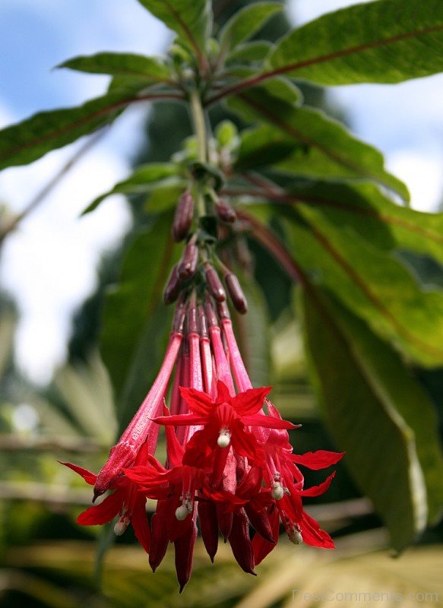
Does the camera see the red petal at (185, 555) from a shorter distance than the spot at (438, 484)?
Yes
how far is it the elongated floral tube at (138, 422) to the dark red bud at (183, 216)
(in inches) Tell me briefly.
Around 2.4 inches, point to point.
Which lies at a shorter distance from the camera: the red fuchsia flower at (207, 455) or the dark red bud at (183, 216)? Tell me briefly.
The red fuchsia flower is in front.
